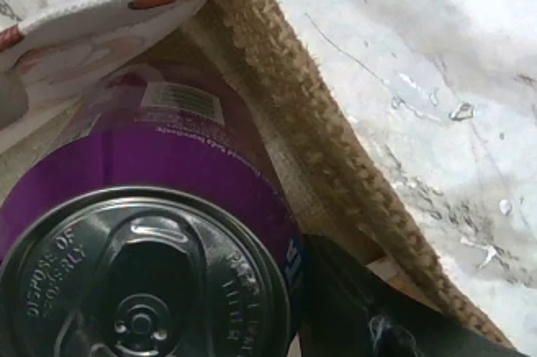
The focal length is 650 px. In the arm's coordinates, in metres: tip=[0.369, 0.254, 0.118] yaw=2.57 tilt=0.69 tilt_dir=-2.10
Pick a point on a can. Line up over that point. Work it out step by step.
Can: pixel (144, 249)
Where the gripper would land: (153, 245)
Offset right in the picture ≈ 0.000 m
Offset up in the picture ≈ 0.011 m
Picture right, in the arm's axes = (cos(yaw), sin(yaw)) = (cos(2.57), sin(2.57)) = (-0.841, 0.541)
Picture up, in the arm's axes = (-sin(yaw), cos(yaw)) = (-0.541, -0.841)
Move = offset right * picture right + offset up * picture up = 0.000 * (-0.841, 0.541) + 0.011 * (-0.541, -0.841) = (-0.006, -0.009) m
Goal = tip + move = (0.369, 0.254) + (-0.006, -0.009) = (0.363, 0.245) m
Distance to move = sqrt((-0.006)^2 + (-0.009)^2) = 0.011 m
Lined up to begin with (within 0.02 m)? 0.011 < 0.02, so yes
